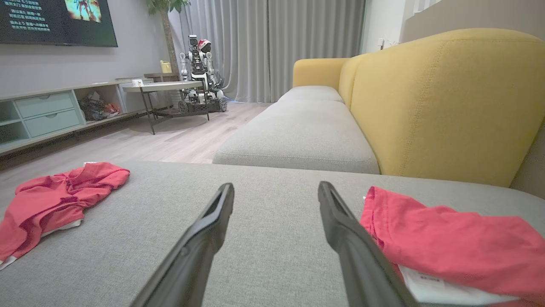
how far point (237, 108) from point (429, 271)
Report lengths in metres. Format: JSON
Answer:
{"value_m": 3.38}
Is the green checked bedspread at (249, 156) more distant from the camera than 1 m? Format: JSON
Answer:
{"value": null}
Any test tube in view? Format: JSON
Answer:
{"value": false}
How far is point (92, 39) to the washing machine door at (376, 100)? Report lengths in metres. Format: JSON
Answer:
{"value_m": null}
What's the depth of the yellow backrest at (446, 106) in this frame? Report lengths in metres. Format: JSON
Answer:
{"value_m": 0.47}
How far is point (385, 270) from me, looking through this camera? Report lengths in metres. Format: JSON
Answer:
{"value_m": 0.06}
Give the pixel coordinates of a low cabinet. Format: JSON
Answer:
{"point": [47, 115]}
